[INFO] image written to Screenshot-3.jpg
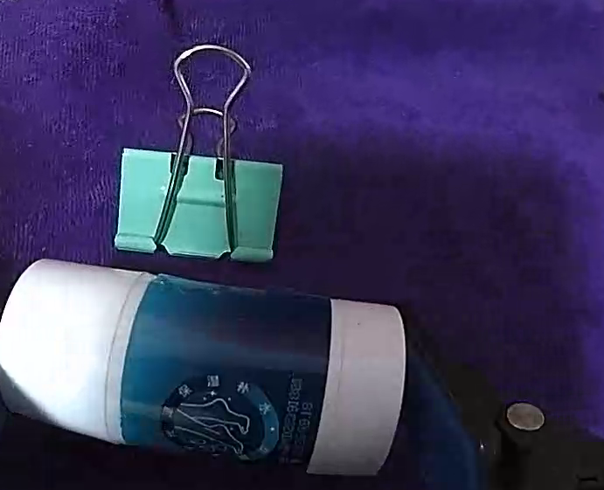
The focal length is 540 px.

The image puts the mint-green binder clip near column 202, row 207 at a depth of 133mm.
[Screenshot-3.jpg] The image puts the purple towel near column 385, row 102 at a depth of 182mm.
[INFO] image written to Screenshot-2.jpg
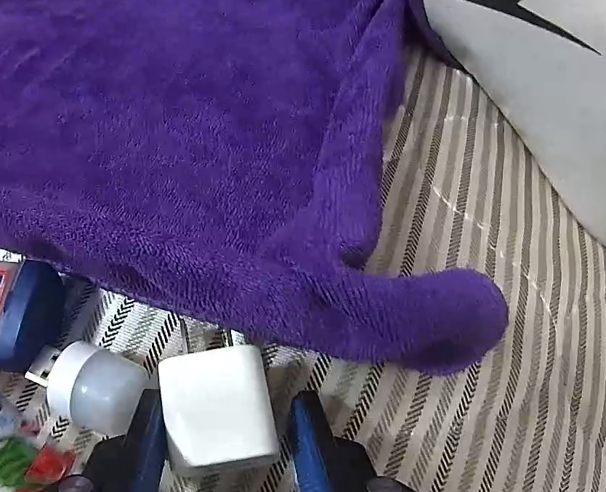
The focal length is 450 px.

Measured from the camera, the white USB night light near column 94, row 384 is 101mm away.
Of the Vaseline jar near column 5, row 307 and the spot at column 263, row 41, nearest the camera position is the Vaseline jar near column 5, row 307.
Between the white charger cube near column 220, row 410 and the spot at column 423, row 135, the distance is 151mm.
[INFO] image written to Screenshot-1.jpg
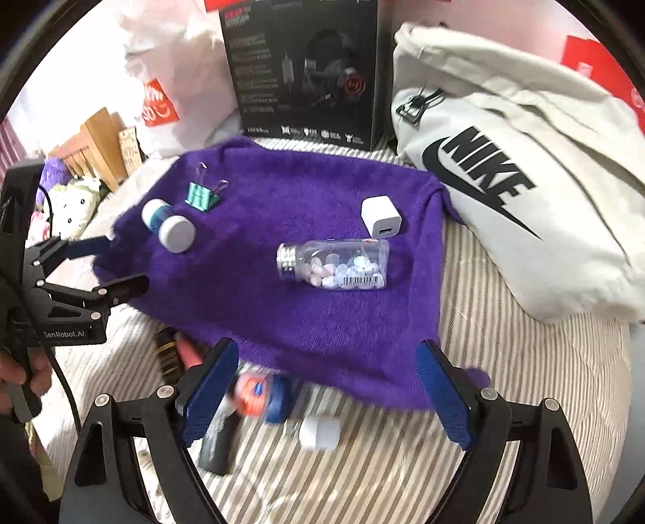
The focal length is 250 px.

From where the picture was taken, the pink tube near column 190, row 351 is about 161mm away.
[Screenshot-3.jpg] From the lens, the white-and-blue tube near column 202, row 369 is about 87mm away.
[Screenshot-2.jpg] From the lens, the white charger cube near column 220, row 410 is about 98mm away.
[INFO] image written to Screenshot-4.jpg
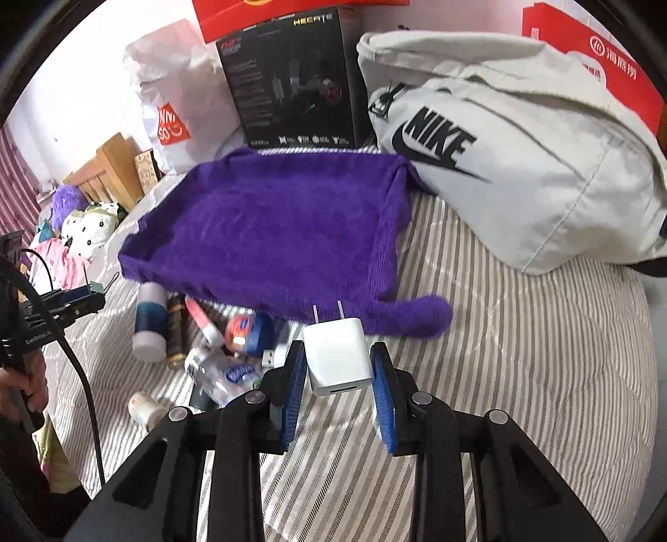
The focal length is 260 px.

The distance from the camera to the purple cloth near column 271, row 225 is 271mm.
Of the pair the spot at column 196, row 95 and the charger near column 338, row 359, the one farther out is the spot at column 196, row 95.
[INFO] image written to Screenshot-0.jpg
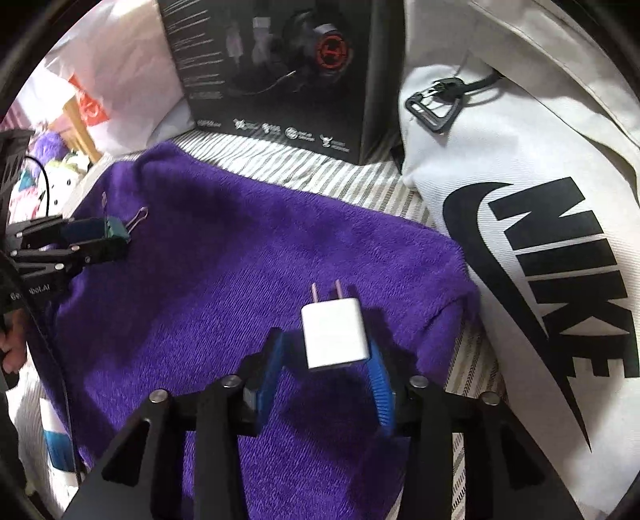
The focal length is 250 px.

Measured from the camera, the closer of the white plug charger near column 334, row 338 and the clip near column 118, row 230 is the white plug charger.
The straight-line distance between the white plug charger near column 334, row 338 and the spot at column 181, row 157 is 188mm.
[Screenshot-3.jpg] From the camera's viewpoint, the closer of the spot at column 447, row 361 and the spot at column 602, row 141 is the spot at column 447, row 361.
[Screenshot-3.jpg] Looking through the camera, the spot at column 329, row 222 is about 154mm away.
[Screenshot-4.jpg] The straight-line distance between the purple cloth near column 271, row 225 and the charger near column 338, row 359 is 206mm.
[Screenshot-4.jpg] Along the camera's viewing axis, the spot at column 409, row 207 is 239mm out.
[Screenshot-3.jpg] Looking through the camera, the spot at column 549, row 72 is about 210mm away.
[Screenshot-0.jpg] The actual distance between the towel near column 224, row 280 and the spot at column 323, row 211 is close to 73mm.
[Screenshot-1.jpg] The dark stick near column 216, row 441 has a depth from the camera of 130mm.
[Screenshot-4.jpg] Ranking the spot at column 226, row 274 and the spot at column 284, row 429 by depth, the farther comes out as the spot at column 226, row 274.
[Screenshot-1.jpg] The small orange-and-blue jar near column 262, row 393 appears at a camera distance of 143mm.
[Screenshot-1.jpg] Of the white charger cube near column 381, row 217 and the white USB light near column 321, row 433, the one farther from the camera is the white charger cube.
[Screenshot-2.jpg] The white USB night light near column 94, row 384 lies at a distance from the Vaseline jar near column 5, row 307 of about 39mm.
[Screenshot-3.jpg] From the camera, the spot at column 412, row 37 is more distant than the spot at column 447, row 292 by 31mm.
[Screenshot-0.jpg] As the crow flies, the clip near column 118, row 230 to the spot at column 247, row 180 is 129mm.
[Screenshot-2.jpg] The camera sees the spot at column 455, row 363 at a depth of 123mm.
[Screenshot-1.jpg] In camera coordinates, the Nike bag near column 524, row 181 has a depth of 135mm.
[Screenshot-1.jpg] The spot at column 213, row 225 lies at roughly 241mm from the camera.
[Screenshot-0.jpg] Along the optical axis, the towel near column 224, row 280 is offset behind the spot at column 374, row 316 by 23mm.
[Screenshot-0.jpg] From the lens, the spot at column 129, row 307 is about 135mm away.
